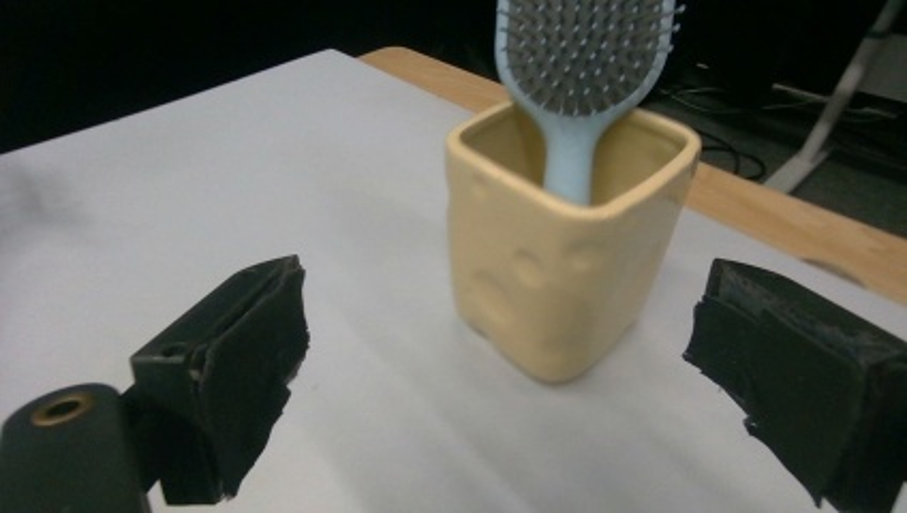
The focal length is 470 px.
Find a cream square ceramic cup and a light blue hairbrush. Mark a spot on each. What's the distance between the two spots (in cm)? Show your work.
Cream square ceramic cup: at (555, 261), depth ≈ 17.1 cm
Light blue hairbrush: at (580, 48), depth ≈ 18.8 cm
Gap across the image ≈ 8.8 cm
Depth gap = 18.8 - 17.1 = 1.7 cm
Straight-line distance = √(gap across the image² + depth gap²) = √(8.8² + 1.7²) = 9.0 cm
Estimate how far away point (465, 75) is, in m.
0.547
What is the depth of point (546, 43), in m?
0.190
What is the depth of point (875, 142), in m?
1.483
